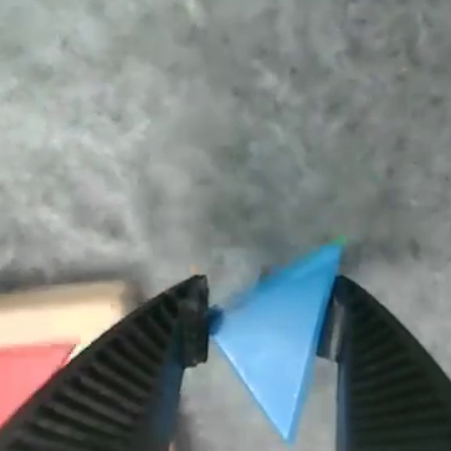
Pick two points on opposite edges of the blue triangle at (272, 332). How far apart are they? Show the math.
Physical size ≈ 2.2 cm
Edge pixels: (216, 319), (317, 344)
Size in the image = sqrt((317 - 216)^2 + (344 - 319)^2) = 104 px
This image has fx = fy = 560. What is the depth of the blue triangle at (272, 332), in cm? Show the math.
Distance from the camera = focal length * physical size / size in the image = 560 * 2.2 / 104 = 11.8 cm
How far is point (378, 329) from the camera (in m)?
0.107
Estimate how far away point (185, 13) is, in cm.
10.7
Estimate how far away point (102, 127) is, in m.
0.117
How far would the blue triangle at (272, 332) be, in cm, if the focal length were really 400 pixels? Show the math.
Distance from the camera = focal length * physical size / size in the image = 400 * 2.2 / 104 = 8.5 cm
